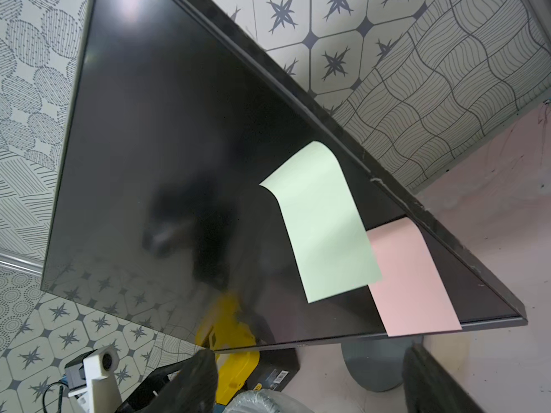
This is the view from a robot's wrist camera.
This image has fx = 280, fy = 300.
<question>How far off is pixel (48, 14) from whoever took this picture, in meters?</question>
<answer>0.464 m.</answer>
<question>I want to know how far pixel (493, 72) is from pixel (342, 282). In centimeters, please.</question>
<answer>53.4 cm.</answer>
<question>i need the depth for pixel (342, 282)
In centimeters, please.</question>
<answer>14.1 cm.</answer>
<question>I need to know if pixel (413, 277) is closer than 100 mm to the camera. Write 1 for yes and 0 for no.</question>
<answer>0</answer>
